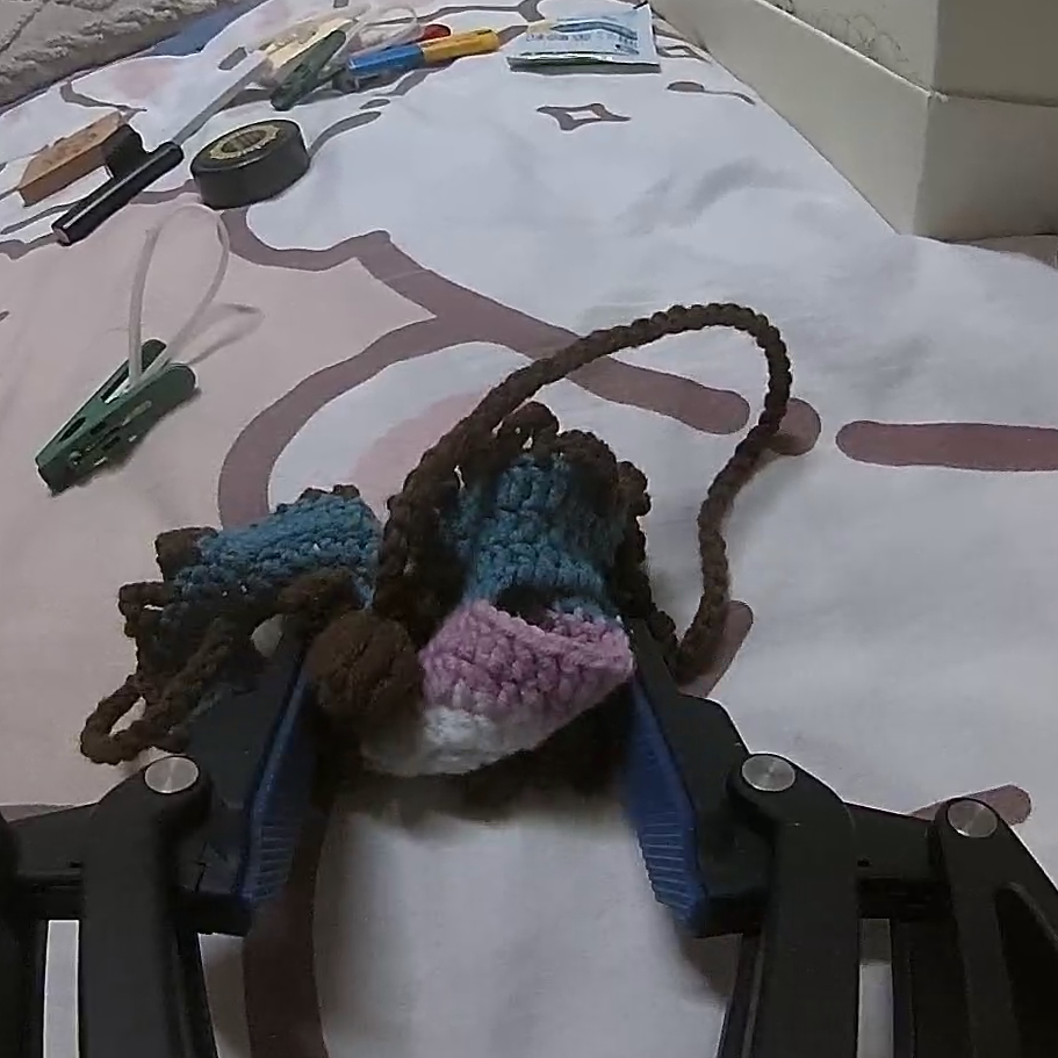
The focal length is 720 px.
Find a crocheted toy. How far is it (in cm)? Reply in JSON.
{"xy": [470, 624], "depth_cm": 9.3}
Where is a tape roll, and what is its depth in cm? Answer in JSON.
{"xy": [251, 163], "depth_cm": 25.4}
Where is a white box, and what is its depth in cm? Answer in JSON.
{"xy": [993, 48], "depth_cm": 13.2}
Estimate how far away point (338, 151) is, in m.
0.268
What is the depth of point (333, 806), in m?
0.105
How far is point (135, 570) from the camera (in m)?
0.148
